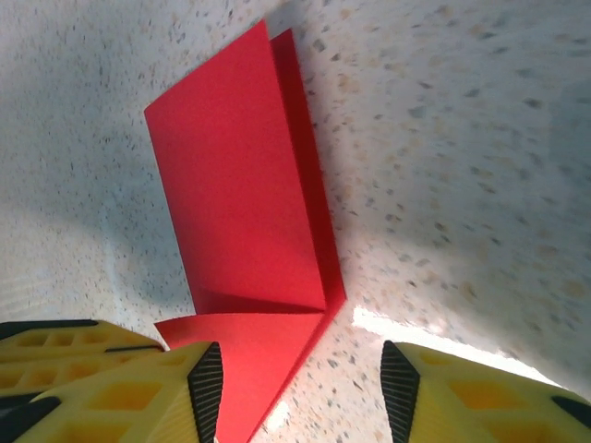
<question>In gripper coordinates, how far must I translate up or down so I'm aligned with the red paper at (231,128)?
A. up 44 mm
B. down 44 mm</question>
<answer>A.</answer>
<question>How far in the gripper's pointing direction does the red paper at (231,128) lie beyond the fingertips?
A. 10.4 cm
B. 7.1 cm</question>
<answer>B.</answer>
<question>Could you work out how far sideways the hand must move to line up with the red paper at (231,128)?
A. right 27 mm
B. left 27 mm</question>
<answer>B.</answer>
